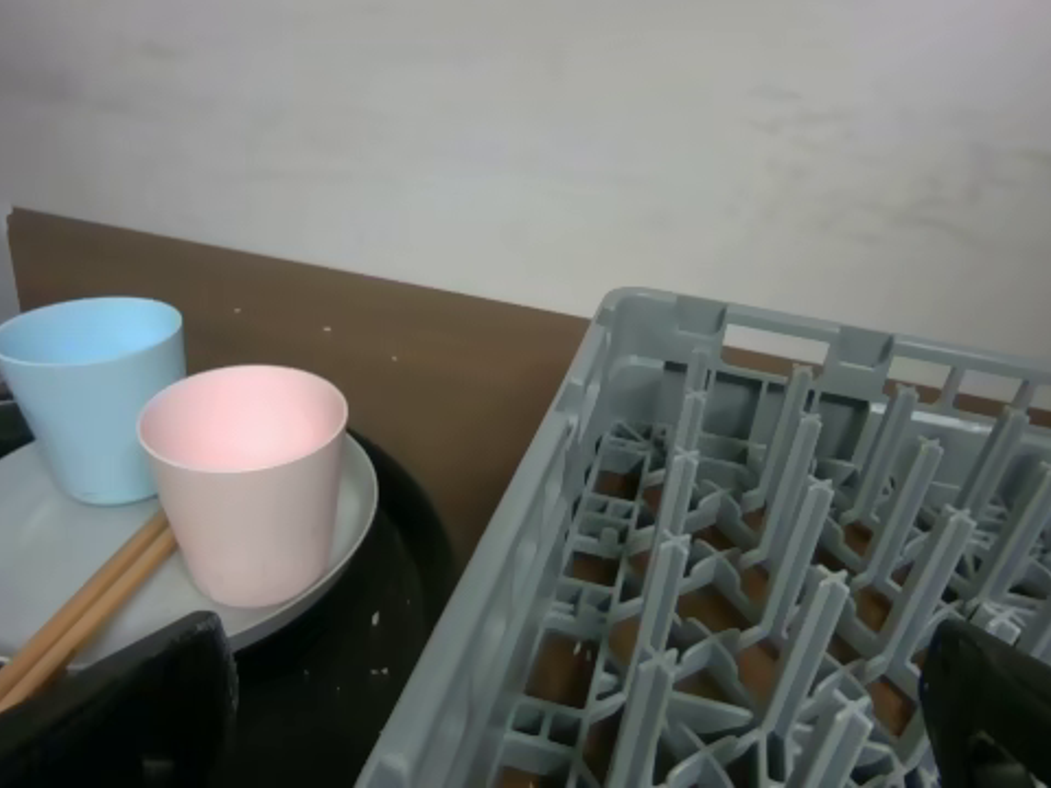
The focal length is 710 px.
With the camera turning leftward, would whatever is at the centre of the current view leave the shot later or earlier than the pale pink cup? earlier
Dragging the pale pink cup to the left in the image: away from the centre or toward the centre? away from the centre
